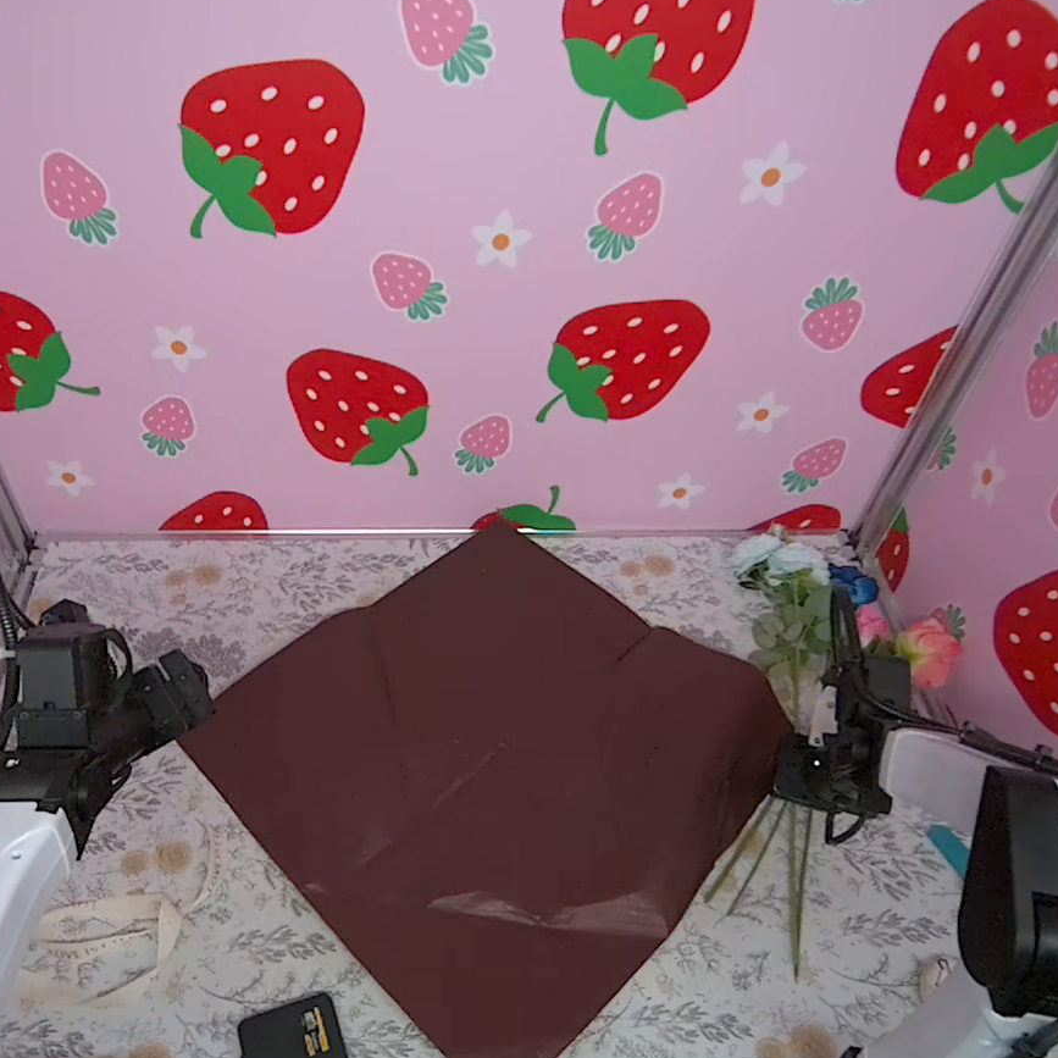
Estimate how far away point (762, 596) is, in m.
1.183
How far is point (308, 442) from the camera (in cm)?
117.3
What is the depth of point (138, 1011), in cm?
84.6
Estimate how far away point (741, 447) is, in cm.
117.1
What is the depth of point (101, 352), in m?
1.067
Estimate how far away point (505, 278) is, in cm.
99.7
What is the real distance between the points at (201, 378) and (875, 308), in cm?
79.7
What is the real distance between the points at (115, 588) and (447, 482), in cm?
46.9
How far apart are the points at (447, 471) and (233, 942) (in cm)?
65.4
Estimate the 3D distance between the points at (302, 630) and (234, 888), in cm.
34.2
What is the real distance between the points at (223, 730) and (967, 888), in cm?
75.2
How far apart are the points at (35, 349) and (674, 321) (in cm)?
75.0
